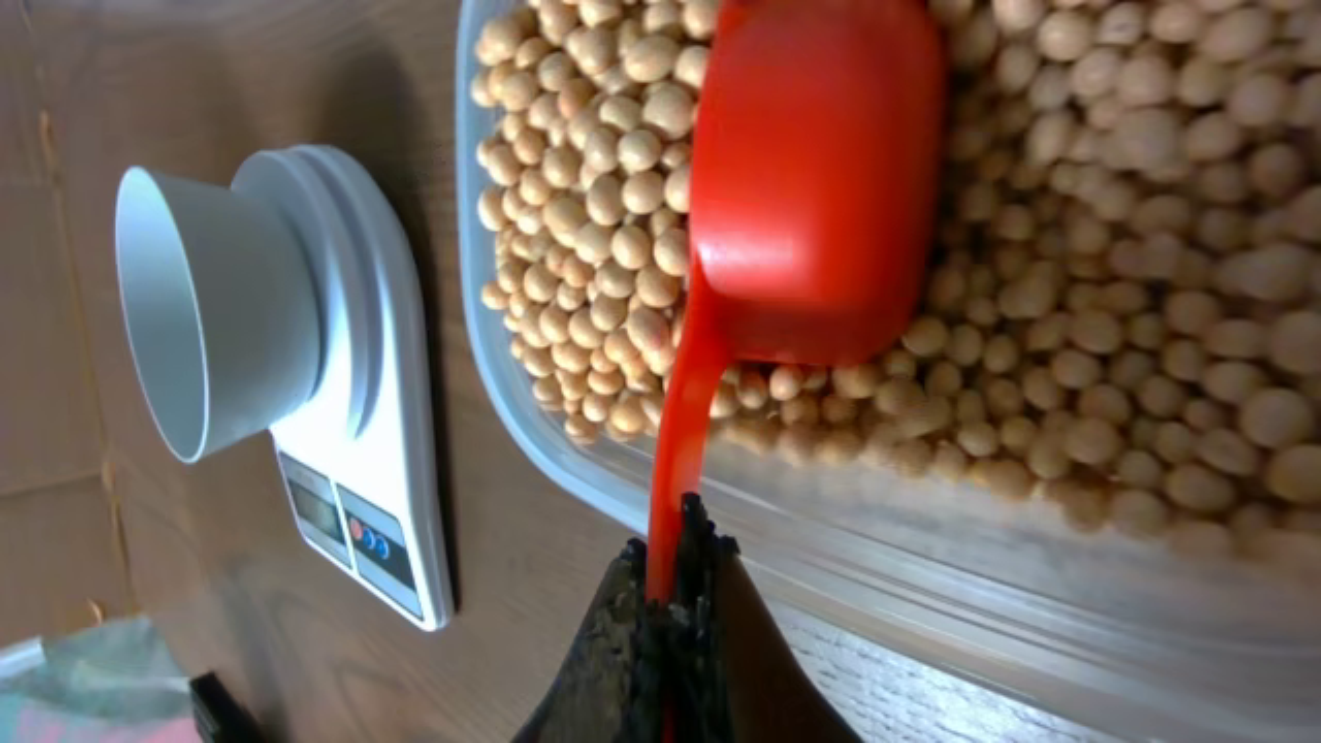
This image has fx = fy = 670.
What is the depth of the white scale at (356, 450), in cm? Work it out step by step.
True size ≈ 22.0 cm
Edges: (310, 144), (384, 600)
Apparent size = √((384 - 310)² + (600 - 144)²) = 462 px
Distance = focal length × true size / apparent size = 670 × 22.0 / 462 = 31.9 cm
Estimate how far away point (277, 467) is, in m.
0.455
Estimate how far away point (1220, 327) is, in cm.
8.3
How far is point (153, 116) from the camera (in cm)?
51.7
